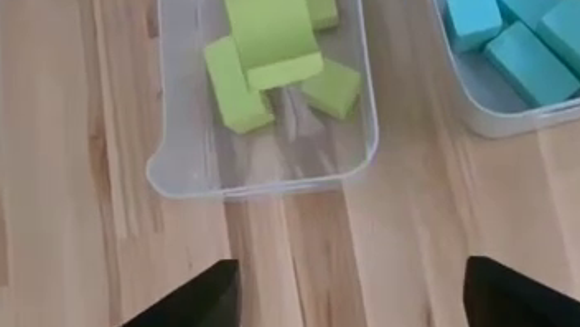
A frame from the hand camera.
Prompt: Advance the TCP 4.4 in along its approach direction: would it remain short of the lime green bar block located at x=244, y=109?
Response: yes

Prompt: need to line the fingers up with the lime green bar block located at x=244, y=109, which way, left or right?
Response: Should be left.

